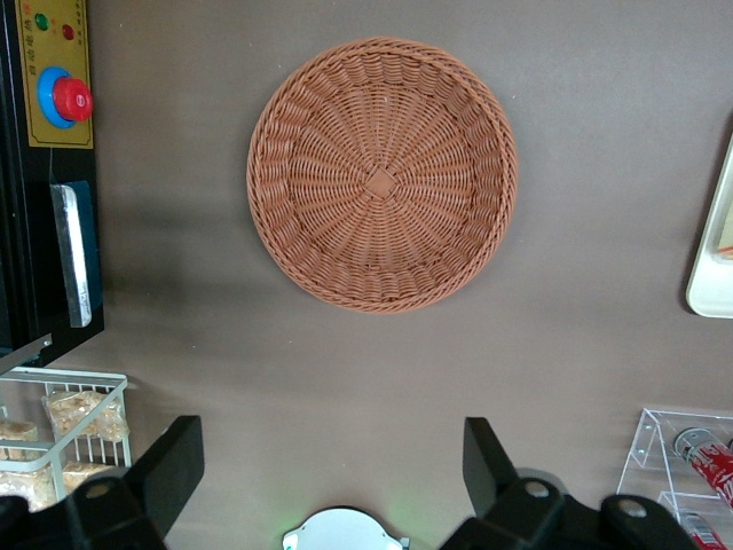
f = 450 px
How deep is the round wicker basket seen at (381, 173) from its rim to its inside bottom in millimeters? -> 43 millimetres
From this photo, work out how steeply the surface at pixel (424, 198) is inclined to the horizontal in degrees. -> 2°
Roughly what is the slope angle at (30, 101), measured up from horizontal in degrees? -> 88°
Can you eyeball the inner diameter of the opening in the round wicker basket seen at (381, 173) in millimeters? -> 273 millimetres
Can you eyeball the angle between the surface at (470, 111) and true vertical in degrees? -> 27°
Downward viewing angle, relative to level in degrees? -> 73°
